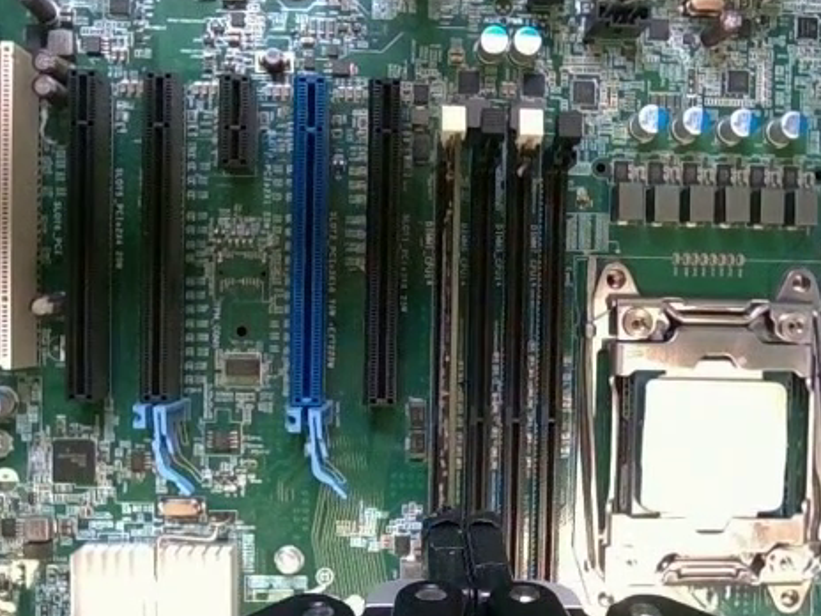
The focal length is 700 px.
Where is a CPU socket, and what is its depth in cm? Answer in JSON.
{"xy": [703, 409], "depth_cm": 19.8}
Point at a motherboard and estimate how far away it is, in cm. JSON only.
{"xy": [326, 241], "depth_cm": 19.7}
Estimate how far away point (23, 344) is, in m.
0.19
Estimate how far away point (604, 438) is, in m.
0.20
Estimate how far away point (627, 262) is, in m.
0.20
